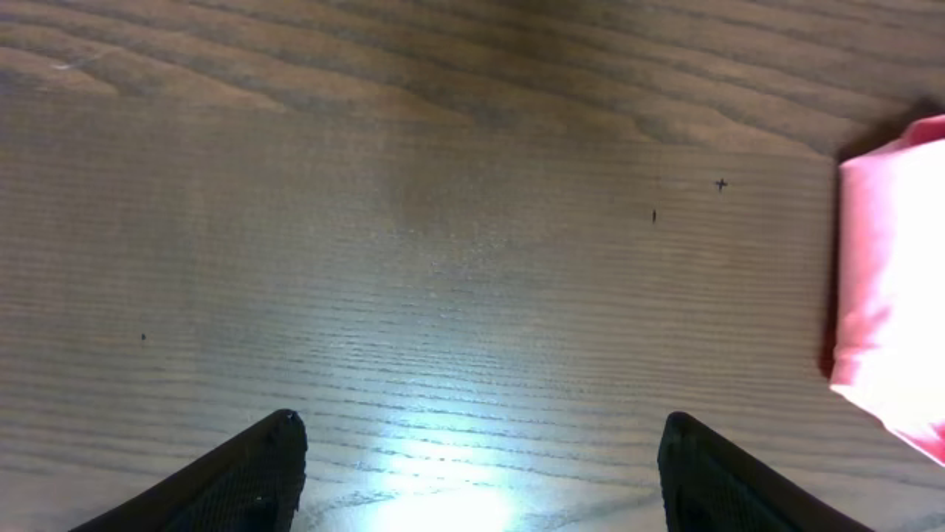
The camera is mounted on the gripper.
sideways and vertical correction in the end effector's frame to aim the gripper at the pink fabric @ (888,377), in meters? It's 0.212 m to the right and 0.086 m down.
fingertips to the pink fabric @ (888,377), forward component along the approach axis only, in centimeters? About 12.4 cm.
